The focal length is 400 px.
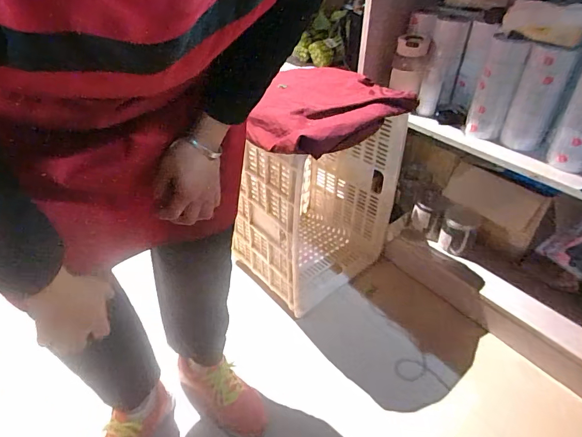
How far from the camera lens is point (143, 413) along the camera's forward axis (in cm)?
76.1

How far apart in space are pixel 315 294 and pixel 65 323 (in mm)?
707

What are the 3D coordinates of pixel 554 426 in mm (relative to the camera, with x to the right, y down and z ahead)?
(500, 396, 855)

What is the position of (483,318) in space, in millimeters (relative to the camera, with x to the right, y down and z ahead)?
(441, 228, 1002)

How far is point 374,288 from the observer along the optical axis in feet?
3.839

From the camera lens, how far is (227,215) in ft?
2.029

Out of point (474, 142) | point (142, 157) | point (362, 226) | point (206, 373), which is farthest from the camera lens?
point (362, 226)

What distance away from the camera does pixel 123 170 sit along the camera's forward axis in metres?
0.496

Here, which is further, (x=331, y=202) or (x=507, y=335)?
(x=331, y=202)

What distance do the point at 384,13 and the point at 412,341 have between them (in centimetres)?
80.0

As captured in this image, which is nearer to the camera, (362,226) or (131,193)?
(131,193)

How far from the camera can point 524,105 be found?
31.08 inches

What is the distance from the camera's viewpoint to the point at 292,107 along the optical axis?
80.9 cm

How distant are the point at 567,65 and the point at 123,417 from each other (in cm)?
105.1

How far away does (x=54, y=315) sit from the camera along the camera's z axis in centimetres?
49.1

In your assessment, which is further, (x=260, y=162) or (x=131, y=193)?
(x=260, y=162)

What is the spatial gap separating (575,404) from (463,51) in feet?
2.535

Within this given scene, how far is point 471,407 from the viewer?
95.6 centimetres

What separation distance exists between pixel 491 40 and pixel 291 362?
979mm

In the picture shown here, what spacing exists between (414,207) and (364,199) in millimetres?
139

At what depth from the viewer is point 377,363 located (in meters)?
0.981

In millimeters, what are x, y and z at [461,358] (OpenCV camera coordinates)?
(389, 320, 999)

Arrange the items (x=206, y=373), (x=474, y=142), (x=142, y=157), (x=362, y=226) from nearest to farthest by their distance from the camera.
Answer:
(x=142, y=157) < (x=206, y=373) < (x=474, y=142) < (x=362, y=226)
